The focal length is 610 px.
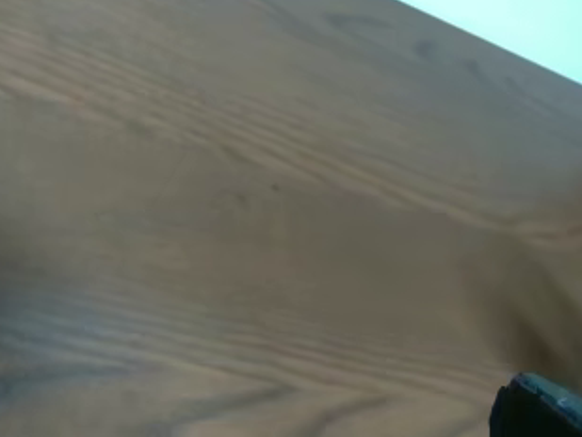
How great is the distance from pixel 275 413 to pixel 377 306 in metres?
0.138

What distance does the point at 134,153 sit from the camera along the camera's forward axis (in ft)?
1.430

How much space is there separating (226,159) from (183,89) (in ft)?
0.235

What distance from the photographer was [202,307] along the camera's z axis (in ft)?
1.325

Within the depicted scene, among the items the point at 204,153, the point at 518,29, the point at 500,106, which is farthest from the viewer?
the point at 518,29

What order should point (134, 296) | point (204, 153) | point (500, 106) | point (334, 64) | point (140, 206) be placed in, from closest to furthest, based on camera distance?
point (134, 296) → point (140, 206) → point (204, 153) → point (334, 64) → point (500, 106)

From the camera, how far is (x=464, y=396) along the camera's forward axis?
19.73 inches

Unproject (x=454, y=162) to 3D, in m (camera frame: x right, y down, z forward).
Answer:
(0.170, -0.060, 0.675)

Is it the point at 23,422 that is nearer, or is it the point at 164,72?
the point at 23,422

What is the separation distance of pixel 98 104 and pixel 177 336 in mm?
183

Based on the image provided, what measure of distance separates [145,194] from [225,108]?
129mm

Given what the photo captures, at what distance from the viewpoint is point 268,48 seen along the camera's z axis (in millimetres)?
594

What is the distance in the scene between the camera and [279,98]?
56.3cm

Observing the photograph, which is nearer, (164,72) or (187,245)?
(187,245)

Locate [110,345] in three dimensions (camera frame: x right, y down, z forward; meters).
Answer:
(-0.107, 0.075, 0.354)

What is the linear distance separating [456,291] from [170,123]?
11.45 inches

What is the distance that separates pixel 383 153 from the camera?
24.02 inches

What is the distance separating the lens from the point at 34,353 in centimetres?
32.6

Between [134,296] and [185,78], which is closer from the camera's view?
[134,296]

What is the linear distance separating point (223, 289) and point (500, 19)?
63.1 cm

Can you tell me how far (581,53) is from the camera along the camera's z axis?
93.5cm

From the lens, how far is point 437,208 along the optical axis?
613mm

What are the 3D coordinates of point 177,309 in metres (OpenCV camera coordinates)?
(-0.074, 0.059, 0.393)
